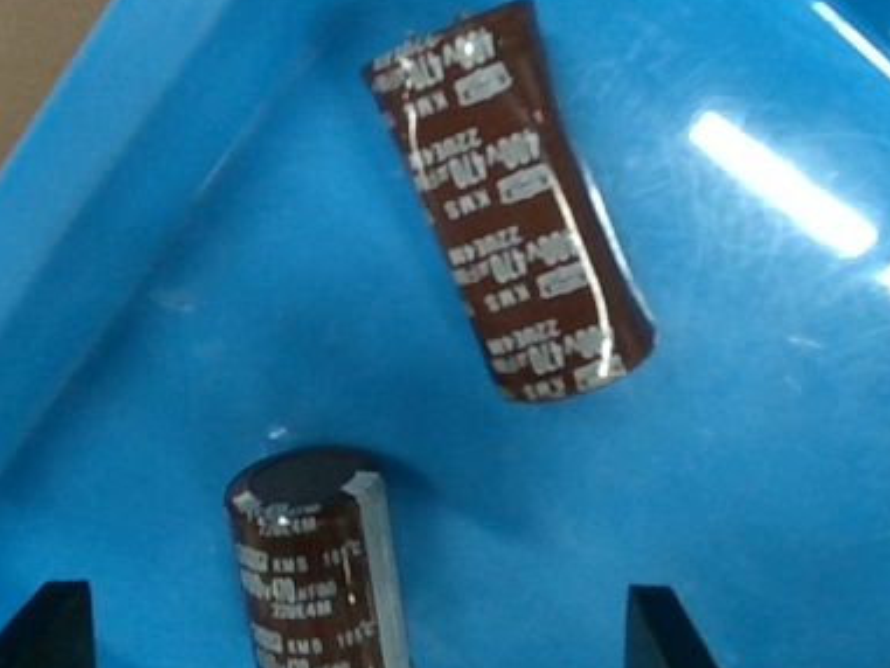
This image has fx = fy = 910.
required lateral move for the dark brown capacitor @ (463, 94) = right
